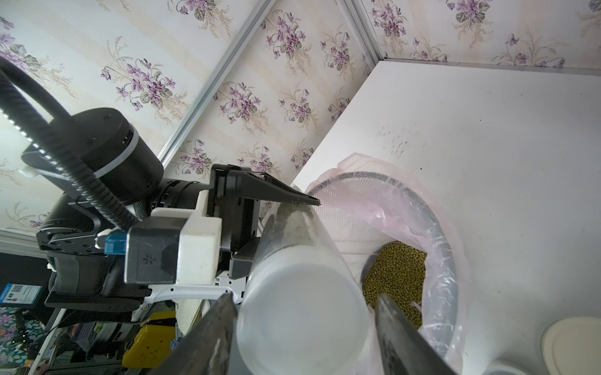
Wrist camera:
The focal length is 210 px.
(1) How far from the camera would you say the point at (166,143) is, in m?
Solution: about 0.579 meters
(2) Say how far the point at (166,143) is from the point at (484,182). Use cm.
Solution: about 75.8 centimeters
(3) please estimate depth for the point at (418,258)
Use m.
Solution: about 0.407 meters
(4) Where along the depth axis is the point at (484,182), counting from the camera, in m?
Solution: about 0.416 meters
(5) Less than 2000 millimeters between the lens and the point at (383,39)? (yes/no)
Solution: yes
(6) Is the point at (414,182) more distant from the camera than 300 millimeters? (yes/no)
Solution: no
